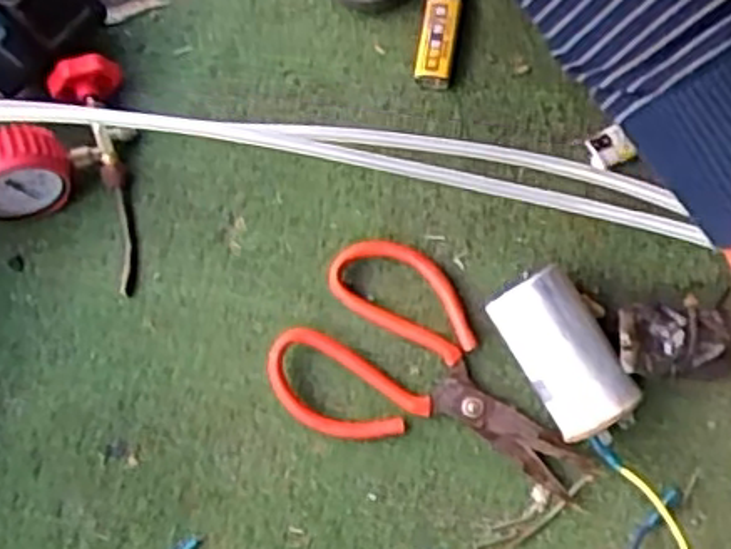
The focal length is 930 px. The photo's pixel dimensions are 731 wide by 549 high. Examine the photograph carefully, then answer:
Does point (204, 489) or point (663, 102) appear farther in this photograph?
point (204, 489)

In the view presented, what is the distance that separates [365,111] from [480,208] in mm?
103

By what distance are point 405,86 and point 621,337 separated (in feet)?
0.720

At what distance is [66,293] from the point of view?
59.2 centimetres

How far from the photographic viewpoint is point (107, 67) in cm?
61.8

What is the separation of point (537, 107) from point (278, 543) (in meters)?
0.319

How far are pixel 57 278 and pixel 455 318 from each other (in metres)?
0.257

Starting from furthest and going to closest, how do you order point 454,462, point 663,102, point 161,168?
point 161,168 > point 454,462 > point 663,102

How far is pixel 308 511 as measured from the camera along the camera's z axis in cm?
54.9

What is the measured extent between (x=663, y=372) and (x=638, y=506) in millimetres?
83

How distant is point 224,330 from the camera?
1.901ft

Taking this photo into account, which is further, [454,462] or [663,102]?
[454,462]

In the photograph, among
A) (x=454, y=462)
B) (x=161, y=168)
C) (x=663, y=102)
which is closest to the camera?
(x=663, y=102)

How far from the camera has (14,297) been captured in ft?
1.950

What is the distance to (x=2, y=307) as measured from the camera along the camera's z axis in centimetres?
59.1

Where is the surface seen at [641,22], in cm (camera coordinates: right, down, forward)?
(9.8, -9.0, 33.2)

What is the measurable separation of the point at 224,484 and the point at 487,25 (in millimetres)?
348

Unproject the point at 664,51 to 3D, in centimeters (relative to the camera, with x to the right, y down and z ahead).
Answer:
(10.4, -7.8, 32.5)

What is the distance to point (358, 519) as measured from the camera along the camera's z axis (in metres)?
0.546

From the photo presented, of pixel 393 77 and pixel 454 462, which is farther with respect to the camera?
pixel 393 77

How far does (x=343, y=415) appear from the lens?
21.86 inches

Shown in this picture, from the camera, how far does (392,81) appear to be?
0.618 m

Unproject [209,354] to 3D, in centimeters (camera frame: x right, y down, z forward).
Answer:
(-9.6, 4.9, 57.5)
